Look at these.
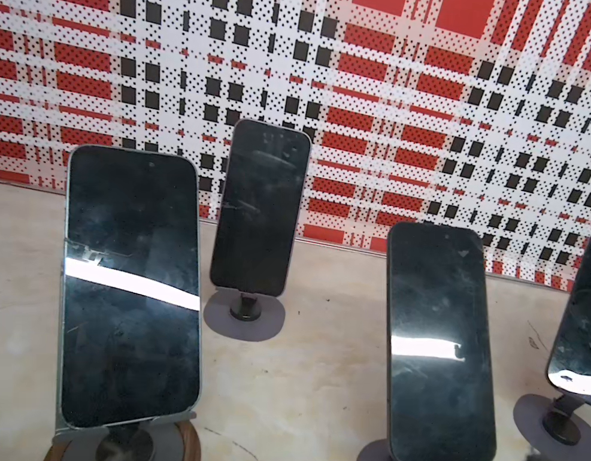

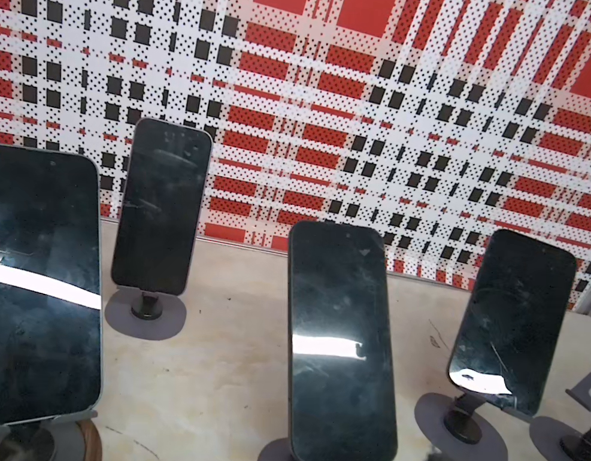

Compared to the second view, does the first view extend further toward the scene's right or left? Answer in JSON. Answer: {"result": "left"}
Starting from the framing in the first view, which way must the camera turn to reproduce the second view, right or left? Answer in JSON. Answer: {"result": "right"}
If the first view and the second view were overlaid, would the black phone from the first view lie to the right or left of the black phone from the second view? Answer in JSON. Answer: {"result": "right"}
